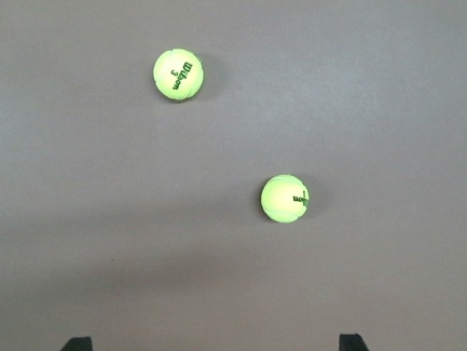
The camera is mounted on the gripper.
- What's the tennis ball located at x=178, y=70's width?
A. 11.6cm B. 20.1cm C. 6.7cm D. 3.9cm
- C
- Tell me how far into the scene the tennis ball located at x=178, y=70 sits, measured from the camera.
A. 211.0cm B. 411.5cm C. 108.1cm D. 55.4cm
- D
